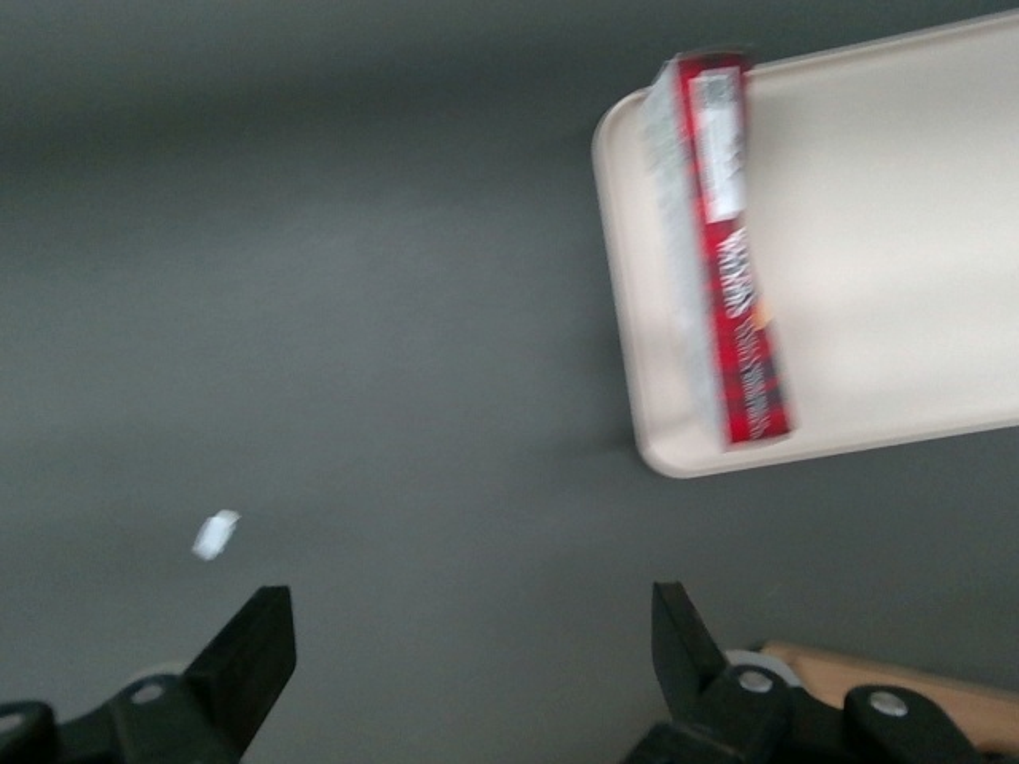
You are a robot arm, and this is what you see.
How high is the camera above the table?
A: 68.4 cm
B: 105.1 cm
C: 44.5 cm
C: 44.5 cm
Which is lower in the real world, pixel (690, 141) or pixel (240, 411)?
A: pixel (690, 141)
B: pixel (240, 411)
B: pixel (240, 411)
